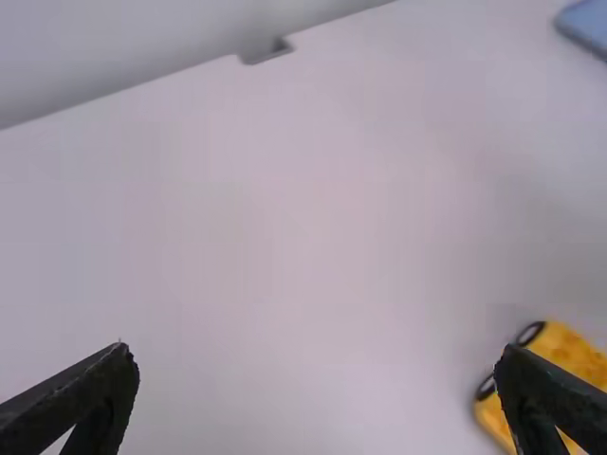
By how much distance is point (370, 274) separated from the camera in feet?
0.947

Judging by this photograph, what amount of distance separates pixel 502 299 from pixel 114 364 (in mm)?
277

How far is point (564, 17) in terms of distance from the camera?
49.4cm

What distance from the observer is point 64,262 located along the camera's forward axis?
0.921 ft

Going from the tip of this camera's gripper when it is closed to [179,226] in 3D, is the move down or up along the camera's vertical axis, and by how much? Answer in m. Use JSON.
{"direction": "up", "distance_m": 0.039}

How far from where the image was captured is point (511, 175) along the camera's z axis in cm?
34.7

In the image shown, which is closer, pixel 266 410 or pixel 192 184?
pixel 266 410

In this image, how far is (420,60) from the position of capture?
1.423 feet

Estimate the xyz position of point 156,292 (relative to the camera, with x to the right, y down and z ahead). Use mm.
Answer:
(-115, 45, 272)

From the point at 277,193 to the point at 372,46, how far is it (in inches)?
9.70

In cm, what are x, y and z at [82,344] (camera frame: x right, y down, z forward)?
(-15.6, 7.7, 25.0)

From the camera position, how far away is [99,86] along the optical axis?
0.388 meters

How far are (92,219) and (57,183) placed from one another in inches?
2.13

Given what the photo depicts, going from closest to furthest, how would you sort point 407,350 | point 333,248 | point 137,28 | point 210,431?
point 210,431 → point 407,350 → point 333,248 → point 137,28

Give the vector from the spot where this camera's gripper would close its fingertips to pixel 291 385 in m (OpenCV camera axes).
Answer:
(-0.014, 0.068, 0.150)

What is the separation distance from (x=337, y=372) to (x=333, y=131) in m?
0.226

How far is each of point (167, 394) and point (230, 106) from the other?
272 mm

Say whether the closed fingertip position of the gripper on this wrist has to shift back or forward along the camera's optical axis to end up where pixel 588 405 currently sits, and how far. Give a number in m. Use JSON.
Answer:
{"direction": "back", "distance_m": 0.031}

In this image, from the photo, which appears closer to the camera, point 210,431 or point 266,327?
point 210,431

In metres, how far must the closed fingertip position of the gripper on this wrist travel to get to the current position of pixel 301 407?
0.164

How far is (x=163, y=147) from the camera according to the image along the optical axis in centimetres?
34.4

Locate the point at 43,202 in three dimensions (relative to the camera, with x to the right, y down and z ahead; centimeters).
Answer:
(-22.5, -2.4, 30.7)

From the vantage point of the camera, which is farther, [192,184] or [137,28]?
[137,28]

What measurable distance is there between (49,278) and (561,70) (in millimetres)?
566

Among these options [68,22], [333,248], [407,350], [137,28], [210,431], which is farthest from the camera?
[137,28]

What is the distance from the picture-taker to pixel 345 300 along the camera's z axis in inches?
10.90

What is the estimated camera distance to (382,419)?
23.7cm
